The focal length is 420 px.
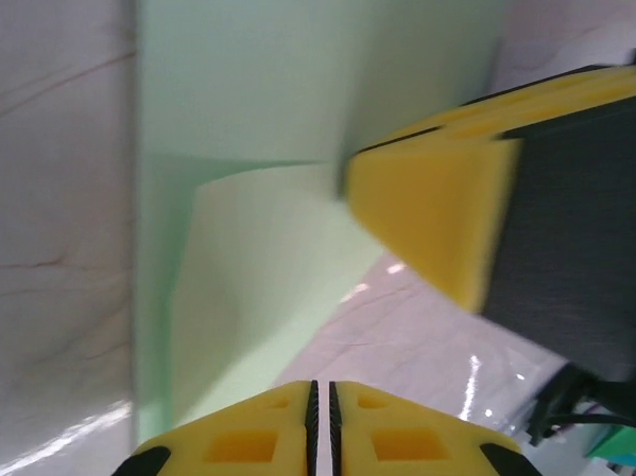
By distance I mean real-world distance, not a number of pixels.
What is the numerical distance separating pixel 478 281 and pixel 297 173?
44 millimetres

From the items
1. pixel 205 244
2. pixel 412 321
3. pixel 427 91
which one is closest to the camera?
pixel 205 244

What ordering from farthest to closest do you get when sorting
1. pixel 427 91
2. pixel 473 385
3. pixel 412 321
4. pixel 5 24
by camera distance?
pixel 473 385 → pixel 412 321 → pixel 427 91 → pixel 5 24

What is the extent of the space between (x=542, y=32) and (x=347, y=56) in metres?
0.077

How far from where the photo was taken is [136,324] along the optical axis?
8.5 centimetres

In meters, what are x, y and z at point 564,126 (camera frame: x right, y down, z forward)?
(0.039, -0.018, 0.065)

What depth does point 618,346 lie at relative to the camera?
78 mm

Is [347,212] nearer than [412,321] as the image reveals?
Yes

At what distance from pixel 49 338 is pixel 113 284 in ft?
0.047

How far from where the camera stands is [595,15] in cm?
14.1

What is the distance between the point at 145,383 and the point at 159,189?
0.045 meters

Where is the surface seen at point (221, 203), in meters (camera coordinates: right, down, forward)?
(-0.020, -0.007, 0.085)

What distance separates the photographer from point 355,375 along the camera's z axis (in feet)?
0.472

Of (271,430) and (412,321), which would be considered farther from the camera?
(412,321)

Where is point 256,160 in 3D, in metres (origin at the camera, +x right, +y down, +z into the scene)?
(-0.013, -0.016, 0.086)

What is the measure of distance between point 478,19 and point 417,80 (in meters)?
0.025

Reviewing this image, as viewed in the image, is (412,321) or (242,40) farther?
(412,321)

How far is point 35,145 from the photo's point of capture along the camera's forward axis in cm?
6.2

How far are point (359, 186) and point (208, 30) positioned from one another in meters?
0.045

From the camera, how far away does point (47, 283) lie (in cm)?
7.1

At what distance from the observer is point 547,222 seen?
72 millimetres

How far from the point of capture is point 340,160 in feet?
0.326

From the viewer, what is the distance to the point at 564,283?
7.5 centimetres
